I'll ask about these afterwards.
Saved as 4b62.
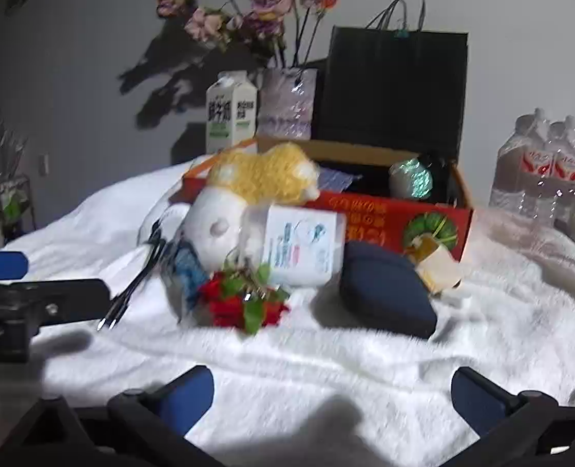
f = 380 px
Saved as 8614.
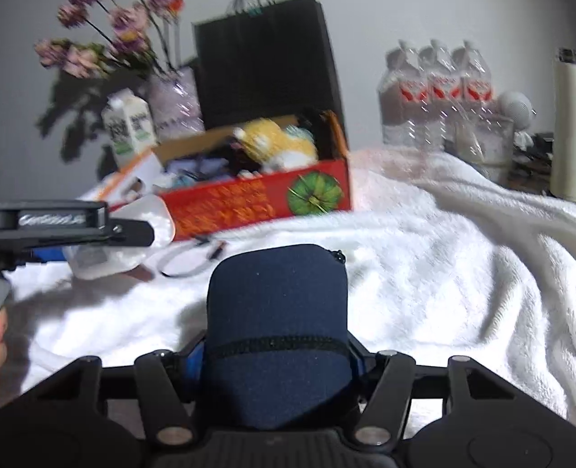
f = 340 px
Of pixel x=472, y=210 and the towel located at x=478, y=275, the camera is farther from pixel x=472, y=210.
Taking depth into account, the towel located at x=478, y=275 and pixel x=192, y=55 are 727 mm apart.
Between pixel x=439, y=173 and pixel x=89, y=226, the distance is 349 mm.
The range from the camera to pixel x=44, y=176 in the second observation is 1009 mm.
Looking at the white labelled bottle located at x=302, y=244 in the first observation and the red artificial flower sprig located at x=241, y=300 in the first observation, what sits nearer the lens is the red artificial flower sprig.
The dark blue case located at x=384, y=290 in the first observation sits 254 mm from the camera.
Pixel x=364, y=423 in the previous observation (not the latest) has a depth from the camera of 185 mm.
